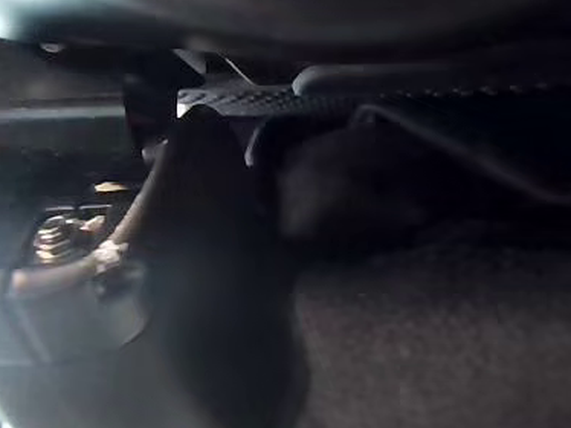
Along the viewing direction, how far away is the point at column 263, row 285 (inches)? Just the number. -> 3.1
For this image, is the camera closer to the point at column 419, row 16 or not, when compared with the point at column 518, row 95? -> yes
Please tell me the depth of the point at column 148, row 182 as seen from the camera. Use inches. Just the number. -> 2.5
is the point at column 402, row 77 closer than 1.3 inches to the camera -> no
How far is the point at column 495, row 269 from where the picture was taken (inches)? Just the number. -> 2.7
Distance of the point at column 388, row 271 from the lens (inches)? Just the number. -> 2.9
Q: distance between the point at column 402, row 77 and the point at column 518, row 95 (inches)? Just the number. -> 0.9
